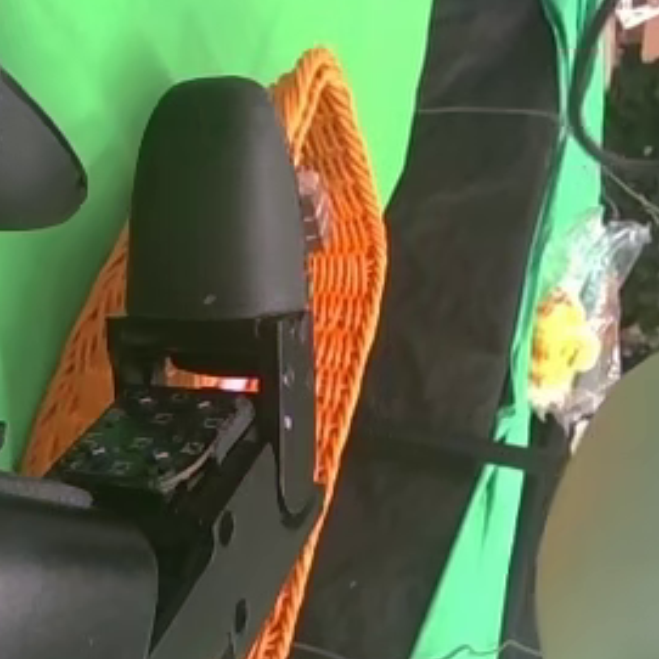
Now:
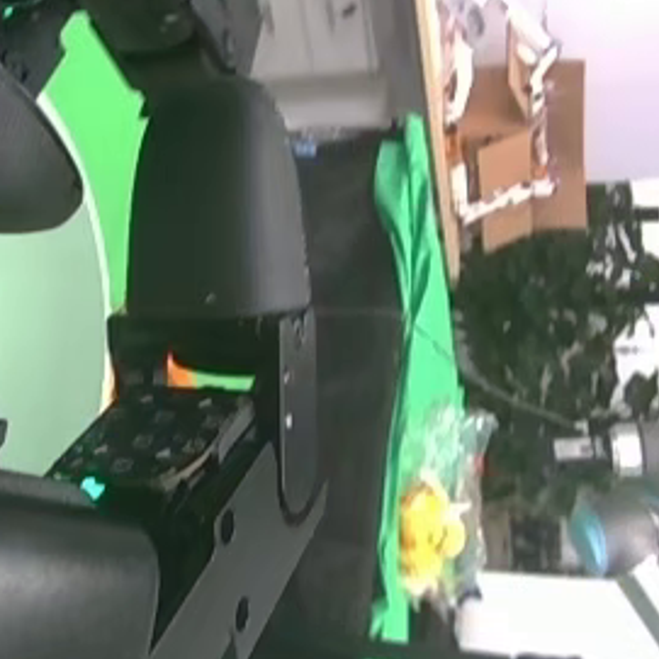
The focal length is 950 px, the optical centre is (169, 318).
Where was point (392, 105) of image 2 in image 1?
out of view
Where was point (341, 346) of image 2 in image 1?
[489, 147]
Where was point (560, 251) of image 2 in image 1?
out of view
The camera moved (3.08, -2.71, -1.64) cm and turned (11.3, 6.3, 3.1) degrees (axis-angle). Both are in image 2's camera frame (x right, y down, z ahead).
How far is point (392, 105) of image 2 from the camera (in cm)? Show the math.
Match in image 1: out of view, so can't triangulate
Depth ≈ 241.3 cm
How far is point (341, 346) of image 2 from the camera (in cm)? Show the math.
Match in image 1: (489, 147)
Lens distortion: small
Corrected for the turn = (489, 147) rotated by (-11.3, -6.3, -3.1) degrees = (368, 325)
Disparity in x = 368 - 341 = 27 px
Pixels from centre = 368 - 169 = 199 px
Depth = (focal length * move right - pixels from centre * move ahead) / disparity = (950 * 3.08 - 199 * (-1.64)) / 27 = (2926 - (-326.36)) / 27 = 3252.36 / 27 = 120.5 cm
